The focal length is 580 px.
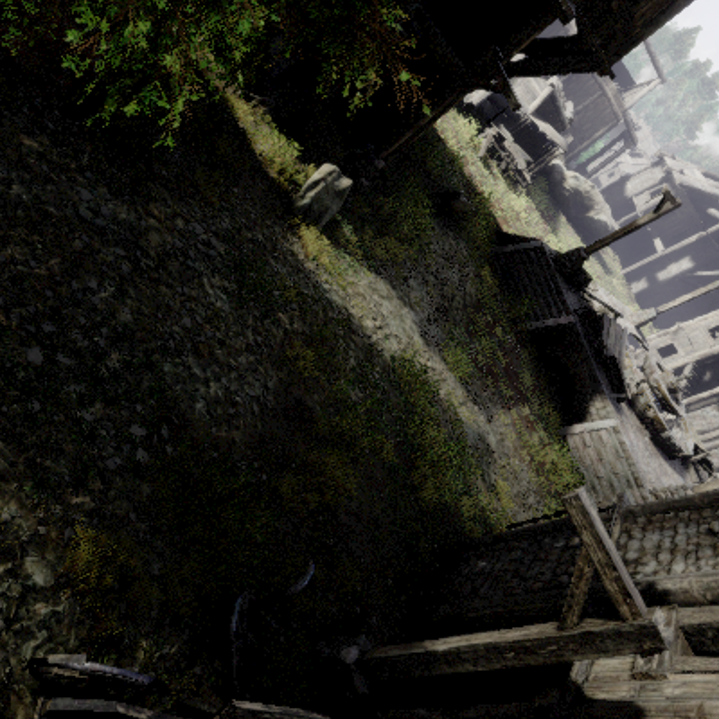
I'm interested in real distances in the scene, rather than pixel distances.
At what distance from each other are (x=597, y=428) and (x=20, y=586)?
66.7ft

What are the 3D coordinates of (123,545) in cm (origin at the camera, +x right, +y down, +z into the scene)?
(-262, 206, 603)

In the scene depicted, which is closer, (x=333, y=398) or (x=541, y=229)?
(x=333, y=398)

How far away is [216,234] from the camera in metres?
10.8

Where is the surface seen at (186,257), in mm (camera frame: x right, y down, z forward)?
(-3032, -1758, 9766)

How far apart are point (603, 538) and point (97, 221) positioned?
25.7 ft

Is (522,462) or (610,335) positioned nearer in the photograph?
(522,462)

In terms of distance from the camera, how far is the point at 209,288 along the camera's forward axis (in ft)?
32.5

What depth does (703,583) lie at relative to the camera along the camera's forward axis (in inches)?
303

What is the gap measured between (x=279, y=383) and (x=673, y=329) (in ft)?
114

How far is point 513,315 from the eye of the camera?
2308 cm

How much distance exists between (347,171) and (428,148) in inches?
333

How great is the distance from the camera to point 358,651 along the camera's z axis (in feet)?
24.1

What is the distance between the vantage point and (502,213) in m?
29.1

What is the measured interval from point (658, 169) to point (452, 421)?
4112 cm

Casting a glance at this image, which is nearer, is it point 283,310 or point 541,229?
point 283,310

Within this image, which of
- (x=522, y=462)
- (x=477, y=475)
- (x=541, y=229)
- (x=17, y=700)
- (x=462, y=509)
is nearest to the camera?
(x=17, y=700)

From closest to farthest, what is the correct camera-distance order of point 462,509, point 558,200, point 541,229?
point 462,509
point 541,229
point 558,200

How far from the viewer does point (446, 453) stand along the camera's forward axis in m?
13.2

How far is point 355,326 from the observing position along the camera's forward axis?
13305 mm

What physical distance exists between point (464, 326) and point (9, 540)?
1657cm

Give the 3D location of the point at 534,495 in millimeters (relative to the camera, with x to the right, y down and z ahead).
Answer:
(5161, 4093, 17823)

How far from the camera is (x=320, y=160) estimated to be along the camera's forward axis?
52.0ft
